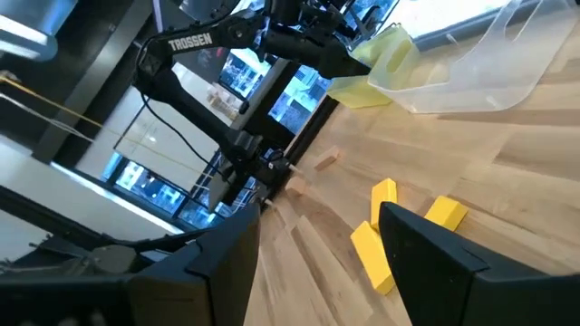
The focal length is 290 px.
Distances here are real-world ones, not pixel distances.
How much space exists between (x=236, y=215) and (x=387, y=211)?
0.164ft

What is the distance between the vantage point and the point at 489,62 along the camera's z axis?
0.263m

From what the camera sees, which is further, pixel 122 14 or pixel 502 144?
pixel 122 14

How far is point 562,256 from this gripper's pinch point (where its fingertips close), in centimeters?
18.5

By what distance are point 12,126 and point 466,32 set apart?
152.40 inches

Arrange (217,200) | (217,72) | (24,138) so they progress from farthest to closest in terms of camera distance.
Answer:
(24,138) → (217,72) → (217,200)

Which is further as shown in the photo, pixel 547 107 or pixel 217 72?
pixel 217 72

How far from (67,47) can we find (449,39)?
3553 millimetres

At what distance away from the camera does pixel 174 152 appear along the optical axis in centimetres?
324.3

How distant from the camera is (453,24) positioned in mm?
443

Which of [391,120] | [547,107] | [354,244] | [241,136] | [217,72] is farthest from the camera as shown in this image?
[217,72]

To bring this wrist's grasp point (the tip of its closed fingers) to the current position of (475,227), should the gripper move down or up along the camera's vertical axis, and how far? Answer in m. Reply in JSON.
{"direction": "down", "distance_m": 0.036}

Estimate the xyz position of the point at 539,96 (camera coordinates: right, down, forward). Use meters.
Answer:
(0.228, -0.063, 0.272)

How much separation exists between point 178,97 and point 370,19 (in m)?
3.431

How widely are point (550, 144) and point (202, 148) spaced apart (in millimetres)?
3209

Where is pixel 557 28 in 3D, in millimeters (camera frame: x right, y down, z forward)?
(255, -131, 283)

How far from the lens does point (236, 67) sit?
124.40 inches

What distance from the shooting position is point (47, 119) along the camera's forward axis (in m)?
2.897

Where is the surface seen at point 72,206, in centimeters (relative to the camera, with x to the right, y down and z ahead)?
(-236.3, 46.0, 308.7)

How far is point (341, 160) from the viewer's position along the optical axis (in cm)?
55.2

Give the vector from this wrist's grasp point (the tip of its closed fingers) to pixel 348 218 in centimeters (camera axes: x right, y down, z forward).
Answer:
(6.5, 6.0, 31.0)

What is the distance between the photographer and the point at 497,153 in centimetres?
27.3

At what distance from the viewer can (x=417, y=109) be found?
412 millimetres

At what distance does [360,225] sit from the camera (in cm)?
38.8

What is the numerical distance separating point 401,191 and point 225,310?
0.322 meters

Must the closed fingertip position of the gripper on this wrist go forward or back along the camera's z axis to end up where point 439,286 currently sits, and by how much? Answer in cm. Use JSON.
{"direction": "back", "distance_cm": 4.0}

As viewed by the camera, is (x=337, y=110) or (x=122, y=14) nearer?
(x=337, y=110)
